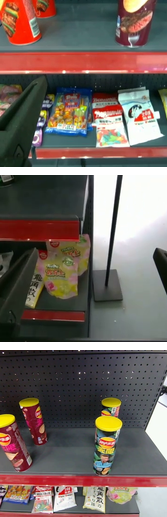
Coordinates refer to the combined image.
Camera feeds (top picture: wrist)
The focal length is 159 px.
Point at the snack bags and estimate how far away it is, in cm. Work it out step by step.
Location: (69, 111)
Edge pixels: (51, 109), (90, 112)
Size in the image = √((90 − 51)² + (112 − 109)²) = 39 px
True size ≈ 16.5 cm
Distance from the camera = focal length × true size / size in the image = 159 × 16.5 / 39 = 67.3 cm
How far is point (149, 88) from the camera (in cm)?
78.2
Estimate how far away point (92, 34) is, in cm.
35.2
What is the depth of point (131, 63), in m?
0.307
